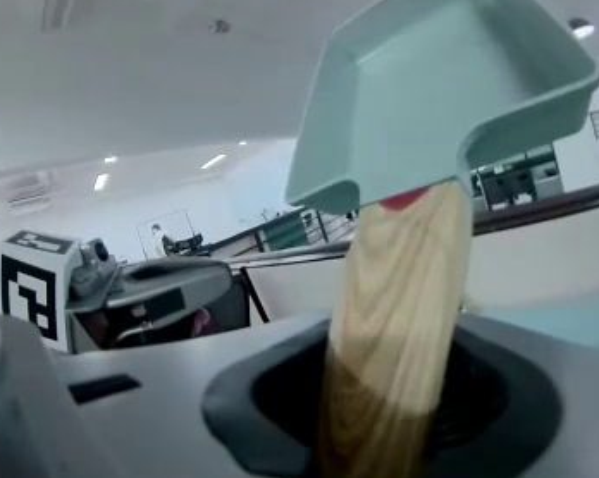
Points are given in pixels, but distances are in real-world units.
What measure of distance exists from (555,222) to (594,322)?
0.899 feet

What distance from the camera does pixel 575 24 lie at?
125.6 centimetres

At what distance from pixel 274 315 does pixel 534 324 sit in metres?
1.109

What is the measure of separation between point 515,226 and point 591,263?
0.245 meters

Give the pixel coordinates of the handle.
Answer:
(395, 334)

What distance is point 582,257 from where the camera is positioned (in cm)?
42.2

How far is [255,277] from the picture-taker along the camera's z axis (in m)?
1.339

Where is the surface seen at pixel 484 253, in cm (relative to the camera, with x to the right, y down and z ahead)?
(49.5, 6.5, 60.2)

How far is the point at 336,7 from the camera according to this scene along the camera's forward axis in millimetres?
2476

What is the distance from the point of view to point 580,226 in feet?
1.325

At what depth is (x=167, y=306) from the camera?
0.789 feet

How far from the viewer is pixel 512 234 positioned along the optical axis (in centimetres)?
53.4

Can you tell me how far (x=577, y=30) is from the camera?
127.2 cm

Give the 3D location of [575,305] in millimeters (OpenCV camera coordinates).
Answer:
(676, 229, 438)

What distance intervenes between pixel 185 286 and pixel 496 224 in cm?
70.0

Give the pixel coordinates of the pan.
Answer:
[441, 86]
